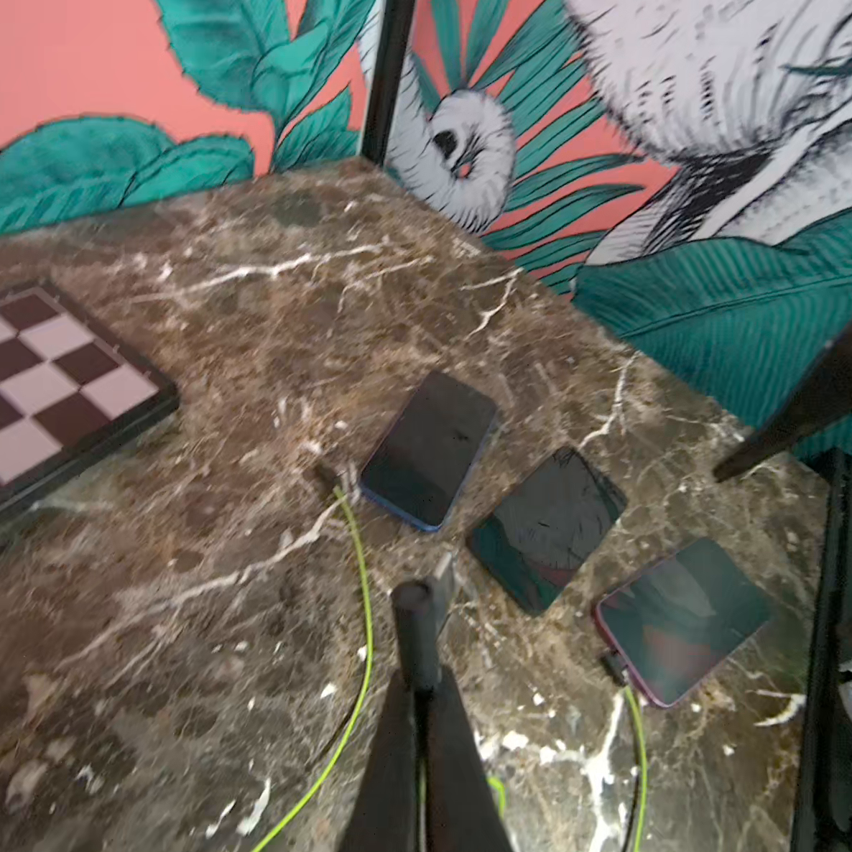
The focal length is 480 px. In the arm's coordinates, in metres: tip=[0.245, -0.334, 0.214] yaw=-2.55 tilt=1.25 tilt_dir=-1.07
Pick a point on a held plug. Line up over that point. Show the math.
Held plug: at (414, 620)
Spot straight below the gripper: (311, 826)
Error right in the image ~ -0.009 m (measured in the arm's xy plane; from this camera angle, the point appears right of the landing spot)
Error up in the image ~ 0.003 m
Image right, in the arm's axes = (cos(yaw), sin(yaw)) = (cos(-2.55), sin(-2.55)) = (-0.830, -0.558)
Image up, in the arm's axes = (-sin(yaw), cos(yaw)) = (0.558, -0.830)
Move = error right * image right + error up * image up = -0.009 * (-0.830, -0.558) + 0.003 * (0.558, -0.830) = (0.009, 0.003) m
Goal = tip + move = (0.245, -0.334) + (0.009, 0.003) = (0.254, -0.331) m
Length of the move = sqrt(0.009**2 + 0.003**2) = 0.009 m
Already lined up (within 0.02 m)? 0.009 < 0.02, so yes
